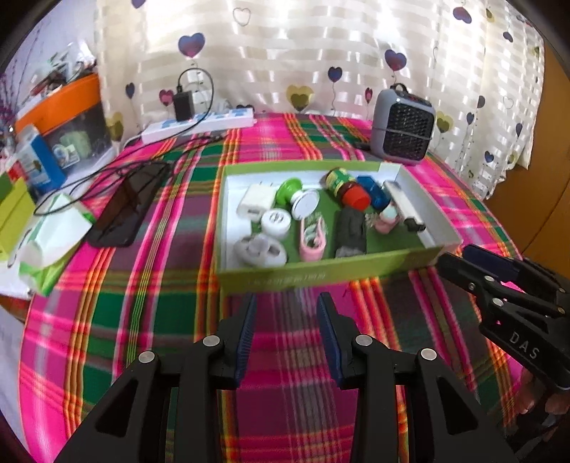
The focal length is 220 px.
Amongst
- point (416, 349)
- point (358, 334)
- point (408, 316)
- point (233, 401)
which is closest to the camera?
point (358, 334)

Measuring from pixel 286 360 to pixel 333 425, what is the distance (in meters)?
0.059

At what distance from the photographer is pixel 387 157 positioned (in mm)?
326

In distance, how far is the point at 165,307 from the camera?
0.157 meters

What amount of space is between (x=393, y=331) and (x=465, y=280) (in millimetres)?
74

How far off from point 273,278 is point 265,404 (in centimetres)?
9.0

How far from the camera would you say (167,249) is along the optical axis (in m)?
0.195

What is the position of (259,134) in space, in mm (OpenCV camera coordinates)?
(-48, -204, 382)

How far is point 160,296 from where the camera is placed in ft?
0.534

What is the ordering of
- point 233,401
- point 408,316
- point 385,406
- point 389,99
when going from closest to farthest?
1. point 385,406
2. point 233,401
3. point 408,316
4. point 389,99

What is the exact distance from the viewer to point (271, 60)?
0.377 metres

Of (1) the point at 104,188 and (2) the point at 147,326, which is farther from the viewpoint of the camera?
(1) the point at 104,188

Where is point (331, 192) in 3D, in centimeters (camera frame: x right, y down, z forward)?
(5.5, -5.8, 24.8)

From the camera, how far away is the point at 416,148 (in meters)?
0.306

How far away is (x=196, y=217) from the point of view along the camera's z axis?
226 millimetres

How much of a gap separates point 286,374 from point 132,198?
0.882 feet

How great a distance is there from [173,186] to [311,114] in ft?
1.330

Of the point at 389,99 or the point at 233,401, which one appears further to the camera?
the point at 389,99

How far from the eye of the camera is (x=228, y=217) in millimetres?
225

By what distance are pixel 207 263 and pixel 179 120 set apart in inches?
14.91

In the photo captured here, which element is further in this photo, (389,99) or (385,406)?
(389,99)

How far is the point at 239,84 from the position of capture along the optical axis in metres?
0.417

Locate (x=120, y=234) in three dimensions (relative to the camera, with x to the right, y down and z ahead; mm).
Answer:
(-183, -9, 196)
